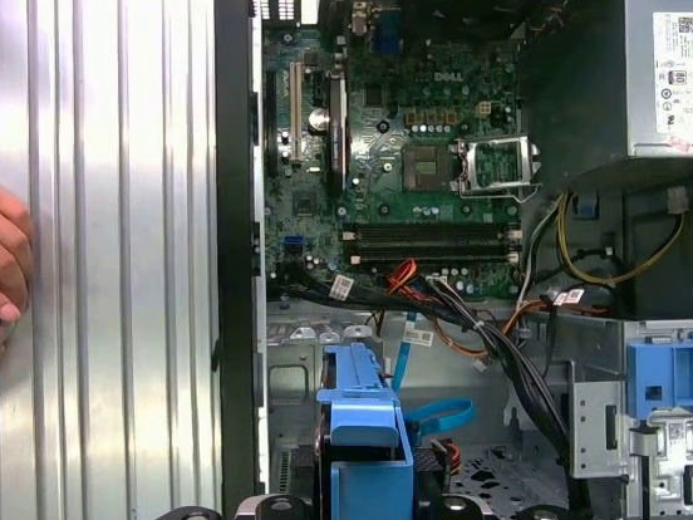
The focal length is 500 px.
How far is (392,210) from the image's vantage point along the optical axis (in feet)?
1.485

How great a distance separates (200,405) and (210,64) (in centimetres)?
31.3

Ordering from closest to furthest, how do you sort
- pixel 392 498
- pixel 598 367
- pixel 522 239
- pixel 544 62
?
1. pixel 392 498
2. pixel 598 367
3. pixel 544 62
4. pixel 522 239

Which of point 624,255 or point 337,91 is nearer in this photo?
point 337,91

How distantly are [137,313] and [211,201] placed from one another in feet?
0.400

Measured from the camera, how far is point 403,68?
459mm

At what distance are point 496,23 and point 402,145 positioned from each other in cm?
12.0

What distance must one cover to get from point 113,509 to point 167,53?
16.55 inches

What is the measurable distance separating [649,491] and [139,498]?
40.6 centimetres

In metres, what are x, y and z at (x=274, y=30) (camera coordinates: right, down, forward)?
(-0.065, -0.204, 0.449)

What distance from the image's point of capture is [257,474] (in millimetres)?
283

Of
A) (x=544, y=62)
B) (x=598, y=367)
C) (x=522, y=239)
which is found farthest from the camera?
(x=522, y=239)

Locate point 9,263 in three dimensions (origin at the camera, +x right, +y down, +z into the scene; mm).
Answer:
(-275, 2, 393)

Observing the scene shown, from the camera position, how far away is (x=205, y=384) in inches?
17.42

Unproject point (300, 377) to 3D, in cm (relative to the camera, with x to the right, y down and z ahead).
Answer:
(-4.2, 10.7, 45.0)

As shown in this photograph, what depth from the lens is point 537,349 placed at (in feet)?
1.373

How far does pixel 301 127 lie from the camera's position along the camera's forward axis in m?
0.438

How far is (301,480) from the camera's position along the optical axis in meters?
0.129

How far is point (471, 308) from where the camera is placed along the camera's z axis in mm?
459

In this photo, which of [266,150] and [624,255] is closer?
[266,150]

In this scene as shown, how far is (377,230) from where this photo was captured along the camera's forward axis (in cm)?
44.4

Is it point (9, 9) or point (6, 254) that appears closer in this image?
point (6, 254)

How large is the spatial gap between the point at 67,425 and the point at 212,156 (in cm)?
27.8
